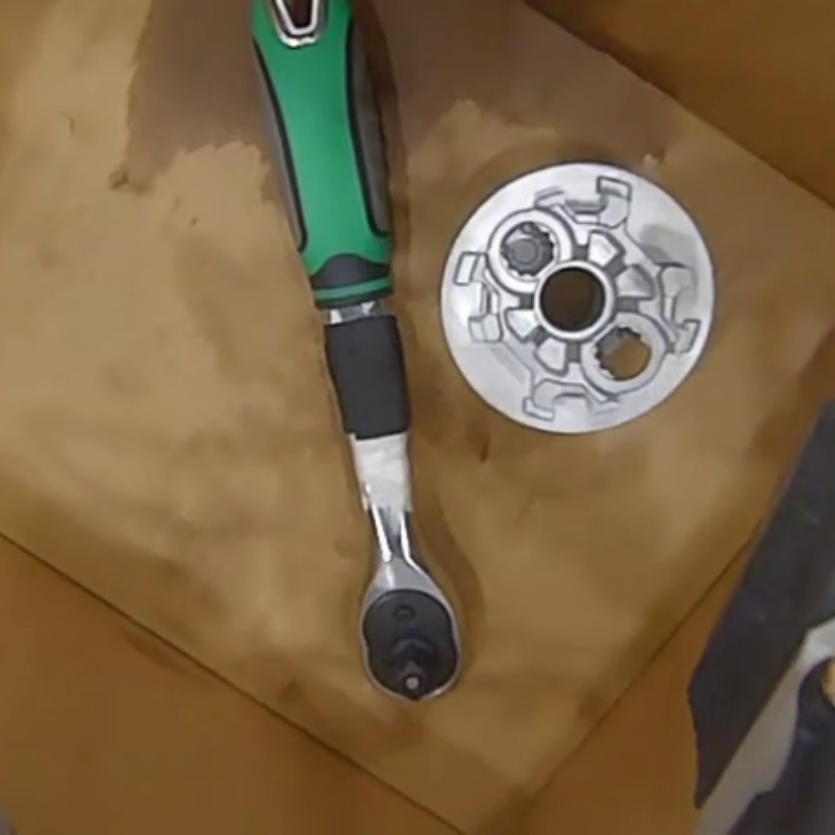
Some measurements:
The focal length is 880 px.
1. Please check if the round silver metal disc at (582, 281)'s width goes beyond 3.3 inches. True or false?
False.
2. the depth at the round silver metal disc at (582, 281)? Answer in inches. Round it.
7 inches.
